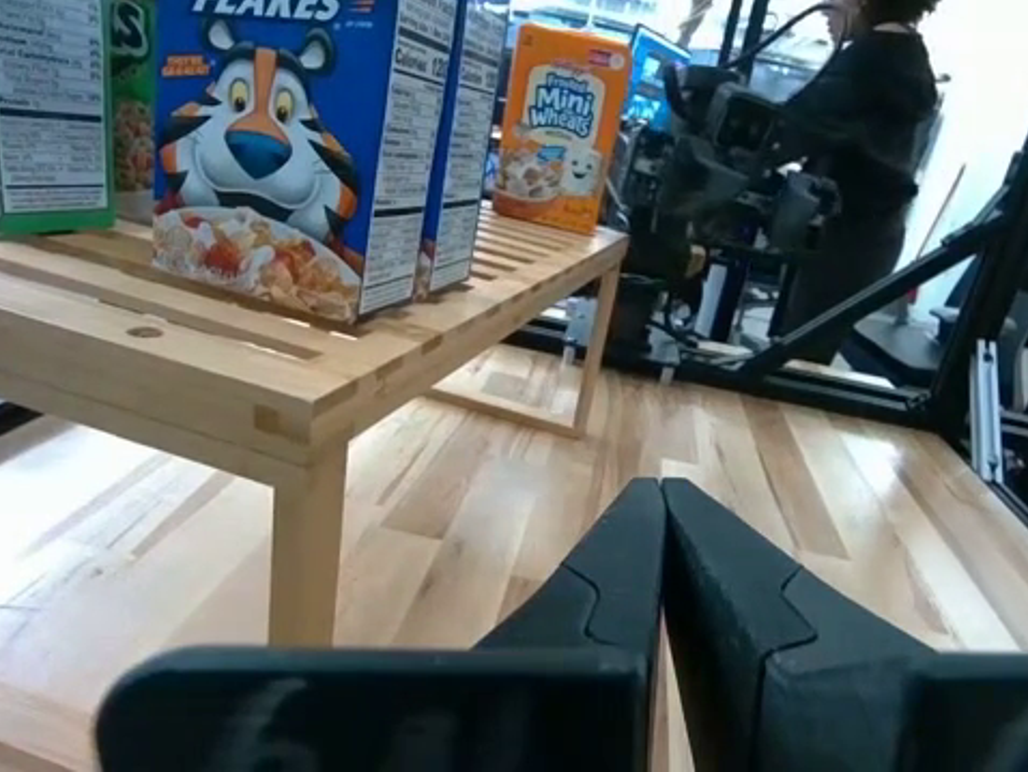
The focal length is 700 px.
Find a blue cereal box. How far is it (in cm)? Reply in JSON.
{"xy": [300, 76], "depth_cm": 19.5}
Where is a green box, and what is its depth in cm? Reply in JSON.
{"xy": [7, 52], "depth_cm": 20.9}
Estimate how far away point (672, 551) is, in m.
0.08
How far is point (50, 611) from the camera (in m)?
0.30
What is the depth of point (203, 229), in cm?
21.4
